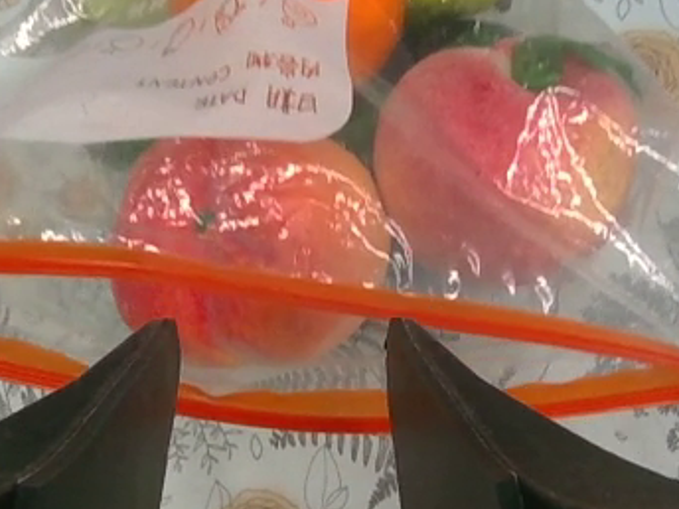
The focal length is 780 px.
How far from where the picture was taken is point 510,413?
3.88 inches

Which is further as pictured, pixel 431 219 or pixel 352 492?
pixel 352 492

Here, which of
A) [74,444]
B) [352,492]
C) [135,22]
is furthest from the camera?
[352,492]

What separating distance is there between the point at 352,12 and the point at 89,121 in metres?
0.076

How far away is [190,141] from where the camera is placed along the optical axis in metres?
0.179

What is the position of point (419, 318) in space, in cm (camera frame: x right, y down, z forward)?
(1.7, 1.4, 16.7)

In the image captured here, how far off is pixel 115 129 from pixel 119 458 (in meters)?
0.103

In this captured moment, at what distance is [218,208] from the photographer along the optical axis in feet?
0.573

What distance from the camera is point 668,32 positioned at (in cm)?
31.7

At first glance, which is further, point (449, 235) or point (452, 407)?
point (449, 235)

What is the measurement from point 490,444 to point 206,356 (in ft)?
0.355

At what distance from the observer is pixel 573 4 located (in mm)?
319

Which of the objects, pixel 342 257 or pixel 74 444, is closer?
pixel 74 444

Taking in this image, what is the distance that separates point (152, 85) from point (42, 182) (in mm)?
35

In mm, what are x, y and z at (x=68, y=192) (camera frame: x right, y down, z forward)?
(-64, -15, 179)

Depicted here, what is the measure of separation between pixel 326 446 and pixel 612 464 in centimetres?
22.7

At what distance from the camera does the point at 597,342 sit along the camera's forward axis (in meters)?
0.173

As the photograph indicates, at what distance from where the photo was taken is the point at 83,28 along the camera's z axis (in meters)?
0.210

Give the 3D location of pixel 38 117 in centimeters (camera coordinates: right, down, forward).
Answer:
(-7.3, -3.3, 18.3)

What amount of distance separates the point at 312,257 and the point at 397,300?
0.84 inches

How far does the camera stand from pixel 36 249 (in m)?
0.164

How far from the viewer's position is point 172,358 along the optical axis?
14.2 centimetres

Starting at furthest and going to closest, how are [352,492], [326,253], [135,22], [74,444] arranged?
[352,492]
[135,22]
[326,253]
[74,444]
